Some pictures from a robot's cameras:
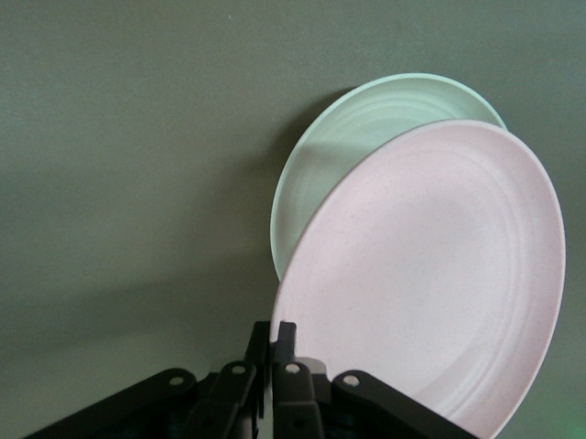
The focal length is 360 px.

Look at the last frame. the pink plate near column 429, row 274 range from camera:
0.21 m
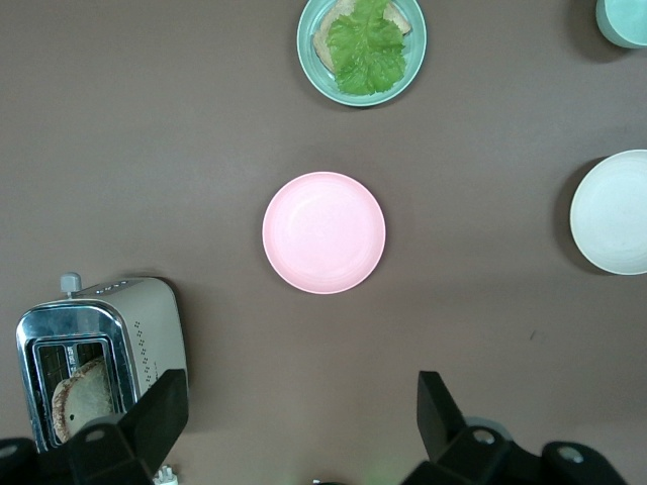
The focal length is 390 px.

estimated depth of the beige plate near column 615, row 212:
0.62 m
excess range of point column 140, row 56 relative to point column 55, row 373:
0.10 m
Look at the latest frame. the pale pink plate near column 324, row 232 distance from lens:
0.66 m
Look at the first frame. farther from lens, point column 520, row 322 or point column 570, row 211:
point column 570, row 211
